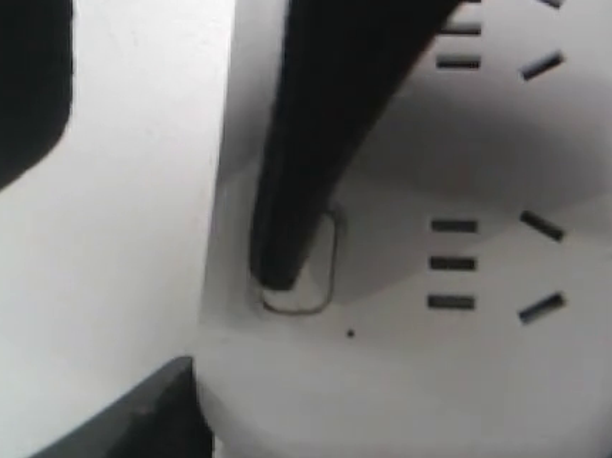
Q1. Please report the distance between the lens and the endmost switch at [322, 286]. Measure in cm.
A1. 10.2

Q2. In this wrist-cam shot, should you move up or down to point straight at the endmost switch at [322, 286]?
A2. up

Q3. My fingers vs the endmost switch at [322, 286]: how far apart, left to right? Measure in cm.
A3. left 1.5

